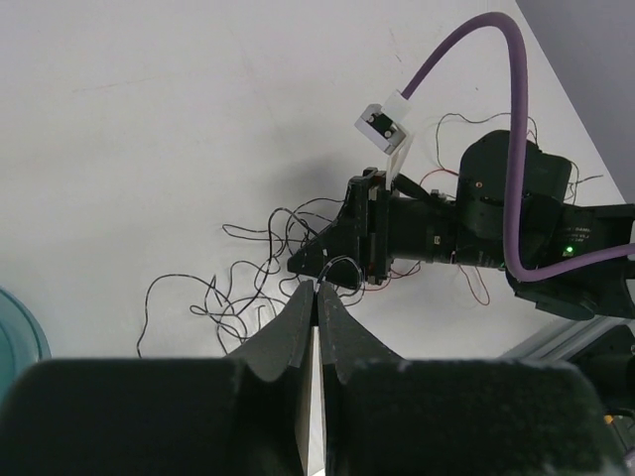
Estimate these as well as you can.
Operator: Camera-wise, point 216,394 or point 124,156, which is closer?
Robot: point 216,394
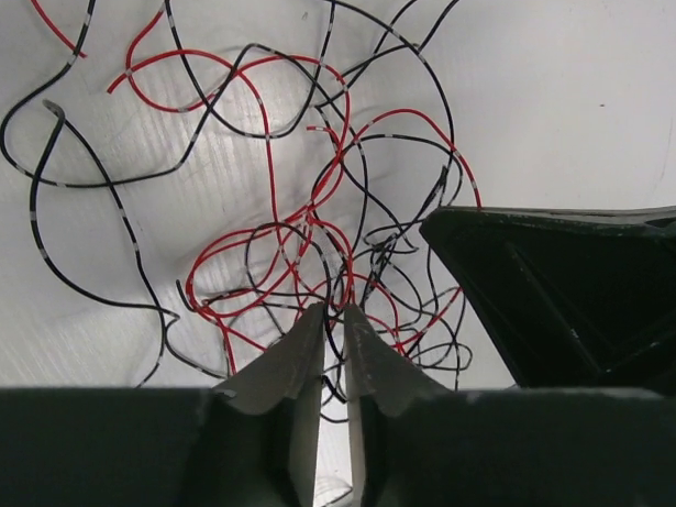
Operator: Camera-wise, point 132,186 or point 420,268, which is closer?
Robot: point 132,186
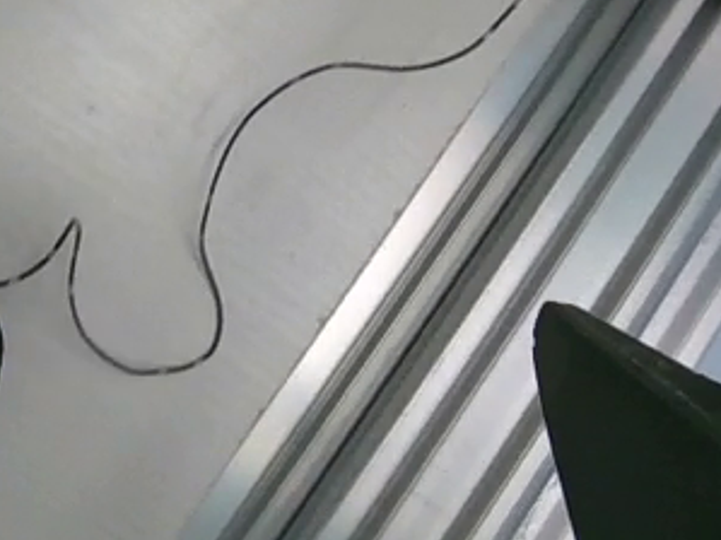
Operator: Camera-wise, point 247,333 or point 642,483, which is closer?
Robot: point 642,483
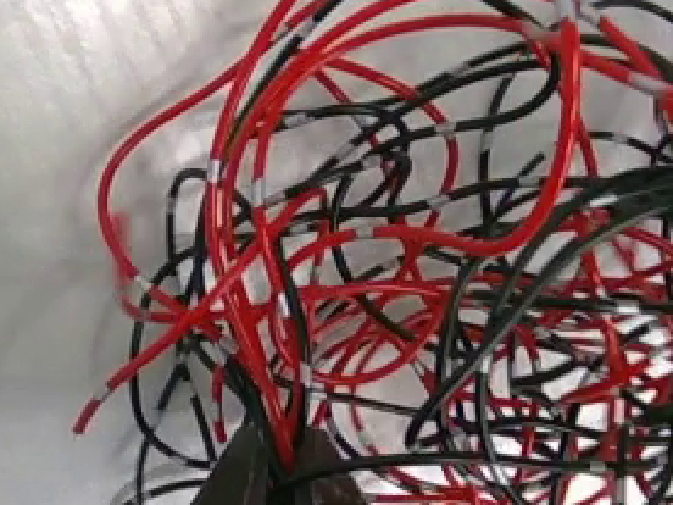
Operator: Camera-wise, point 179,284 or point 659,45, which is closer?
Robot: point 179,284
